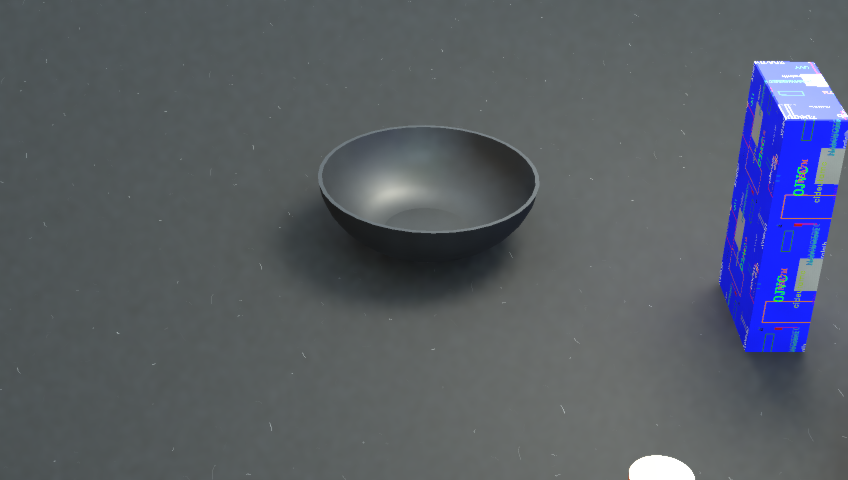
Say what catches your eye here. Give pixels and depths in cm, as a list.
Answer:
- box [782, 204]: 92.2 cm

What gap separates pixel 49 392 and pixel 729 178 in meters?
0.576

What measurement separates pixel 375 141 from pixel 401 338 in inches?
8.21

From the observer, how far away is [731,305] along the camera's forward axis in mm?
1019

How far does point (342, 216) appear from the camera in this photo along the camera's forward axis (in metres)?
1.033

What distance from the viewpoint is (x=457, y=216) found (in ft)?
3.669

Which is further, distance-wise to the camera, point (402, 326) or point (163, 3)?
point (163, 3)

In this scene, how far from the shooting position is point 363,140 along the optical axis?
1128 millimetres

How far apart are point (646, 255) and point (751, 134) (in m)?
0.151

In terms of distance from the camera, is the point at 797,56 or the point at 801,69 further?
the point at 797,56

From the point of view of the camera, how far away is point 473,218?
111.5 cm

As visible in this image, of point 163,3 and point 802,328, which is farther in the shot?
point 163,3

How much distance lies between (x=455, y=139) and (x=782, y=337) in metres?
0.309

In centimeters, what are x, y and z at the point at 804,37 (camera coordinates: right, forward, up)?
(37.8, 144.3, 20.1)

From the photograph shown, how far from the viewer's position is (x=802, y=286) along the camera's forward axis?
0.956m

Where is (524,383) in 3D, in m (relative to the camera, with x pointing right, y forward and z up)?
(0.065, 0.946, -0.094)

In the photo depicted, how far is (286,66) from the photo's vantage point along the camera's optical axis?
135.2 cm

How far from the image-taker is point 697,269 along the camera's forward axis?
1070 mm
